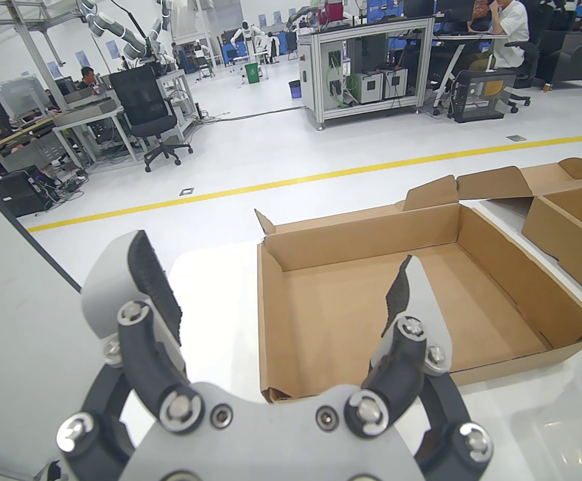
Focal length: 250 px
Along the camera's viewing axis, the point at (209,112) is 4.2 meters out.
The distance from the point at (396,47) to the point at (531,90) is 1.9 meters.
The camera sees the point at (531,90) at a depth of 3.2 meters.
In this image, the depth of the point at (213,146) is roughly 3.1 meters.
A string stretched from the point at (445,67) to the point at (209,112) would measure 3.5 meters.
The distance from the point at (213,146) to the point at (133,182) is 1.1 meters.
